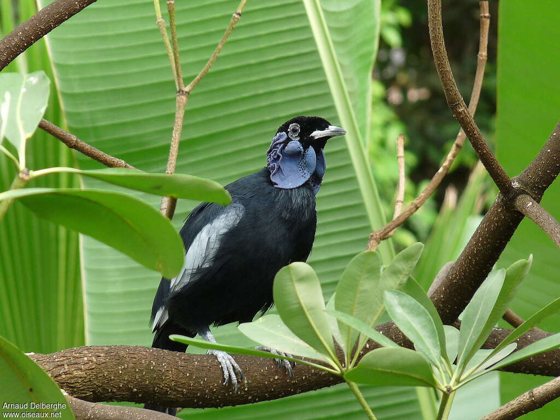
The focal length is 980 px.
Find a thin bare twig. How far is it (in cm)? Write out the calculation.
Position in the image: (82, 146)
Edge pixels: (39, 123), (136, 168)
Span in the image = sqrt((136 - 39)^2 + (168 - 123)^2) = 107 px
Real span ≈ 12.0 cm
Depth = focal length * real span / span in the image = 980 * 12.0 / 107 = 109.9 cm
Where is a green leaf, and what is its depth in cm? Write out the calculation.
Position in the image: (158, 182)
Edge pixels: (48, 169), (228, 194)
Span in the image = sqrt((228 - 48)^2 + (194 - 169)^2) = 182 px
Real span ≈ 13.5 cm
Depth = focal length * real span / span in the image = 980 * 13.5 / 182 = 72.7 cm
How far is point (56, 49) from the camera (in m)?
1.313
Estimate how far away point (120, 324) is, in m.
1.336
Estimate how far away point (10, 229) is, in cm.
133.8
